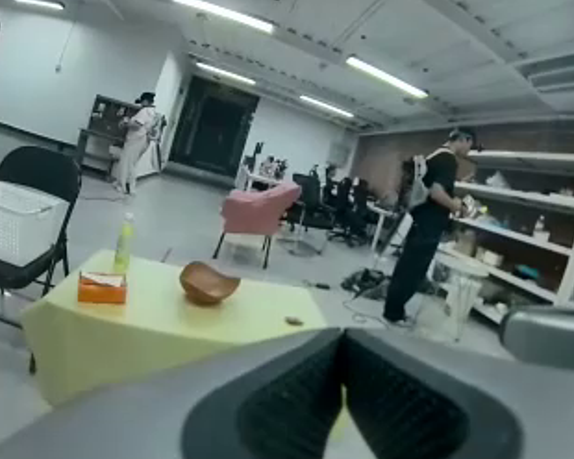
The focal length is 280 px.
(1) How far is the surface at (356, 6) from me, looking through this camera?
Solution: 7.6 ft
(2) Which one is more in the foreground, the surface at (212, 334) or the surface at (454, 67)?
Solution: the surface at (212, 334)
(3) Not the pixel distance, the real one: how far is the surface at (356, 6) from the surface at (212, 334)?
Solution: 10.4 ft
(4) What distance separates the surface at (382, 230) from the camera?
Solution: 16.4 ft
(5) Can you tell how far the surface at (115, 178) is from the camera?
Solution: 13.9 ft
